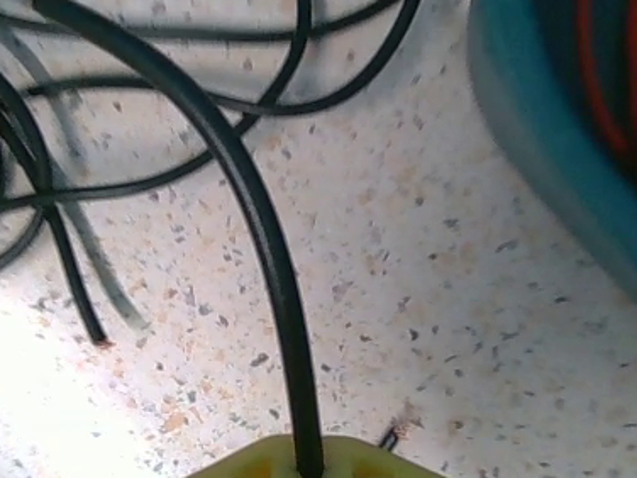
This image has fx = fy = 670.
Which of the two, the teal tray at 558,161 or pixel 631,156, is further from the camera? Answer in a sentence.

Pixel 631,156 is deeper.

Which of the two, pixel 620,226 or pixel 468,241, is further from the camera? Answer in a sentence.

Pixel 468,241 is deeper.

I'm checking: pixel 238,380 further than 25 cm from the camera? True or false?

false

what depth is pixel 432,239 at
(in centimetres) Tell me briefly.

Somewhere near 15.1 cm.

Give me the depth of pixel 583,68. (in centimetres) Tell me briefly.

Depth: 14.2 cm.

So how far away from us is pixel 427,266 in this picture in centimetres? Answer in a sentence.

The depth is 15.1 cm.

